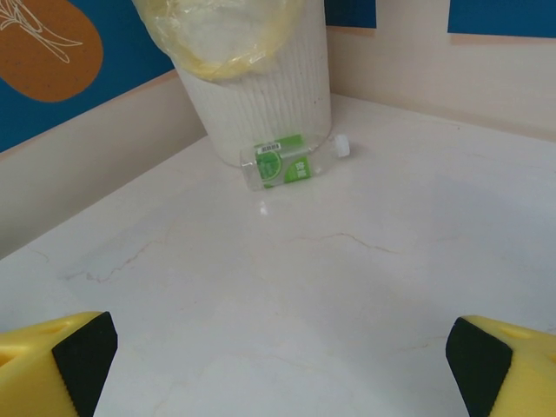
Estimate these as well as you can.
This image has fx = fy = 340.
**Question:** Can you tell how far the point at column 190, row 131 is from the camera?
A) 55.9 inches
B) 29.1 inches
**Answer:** B) 29.1 inches

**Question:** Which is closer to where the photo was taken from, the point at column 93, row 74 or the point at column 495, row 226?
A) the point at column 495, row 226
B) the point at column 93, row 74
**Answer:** A) the point at column 495, row 226

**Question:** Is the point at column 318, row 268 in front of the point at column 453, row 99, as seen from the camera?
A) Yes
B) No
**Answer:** A) Yes

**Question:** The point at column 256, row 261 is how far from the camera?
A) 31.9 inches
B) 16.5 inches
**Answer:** B) 16.5 inches

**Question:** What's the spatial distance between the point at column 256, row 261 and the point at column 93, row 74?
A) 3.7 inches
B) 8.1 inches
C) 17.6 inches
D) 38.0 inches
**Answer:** C) 17.6 inches

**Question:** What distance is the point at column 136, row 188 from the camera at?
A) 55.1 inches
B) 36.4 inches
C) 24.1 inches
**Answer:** C) 24.1 inches

